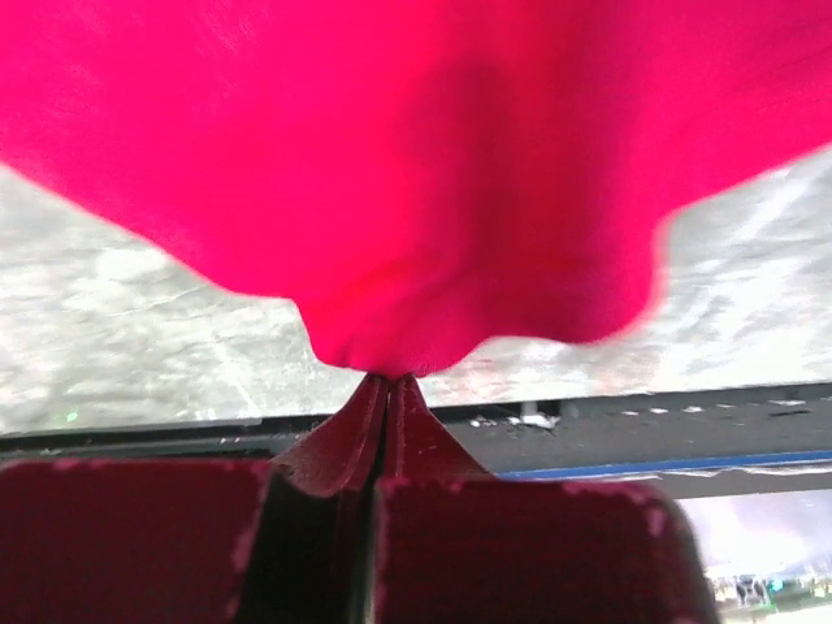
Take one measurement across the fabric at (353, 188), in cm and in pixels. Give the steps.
True size ≈ 13.9 cm
Opposite edges: (47, 188), (726, 188)
Size in the image = 726 - 47 = 679 px
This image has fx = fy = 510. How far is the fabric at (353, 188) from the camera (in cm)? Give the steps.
Distance from the camera = focal length · true size / size in the image = 510 · 13.9 / 679 = 10.4 cm
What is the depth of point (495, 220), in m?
0.11
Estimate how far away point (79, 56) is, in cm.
8.2
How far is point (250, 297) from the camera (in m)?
0.13
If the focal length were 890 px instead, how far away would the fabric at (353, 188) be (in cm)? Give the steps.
Distance from the camera = focal length · true size / size in the image = 890 · 13.9 / 679 = 18.2 cm
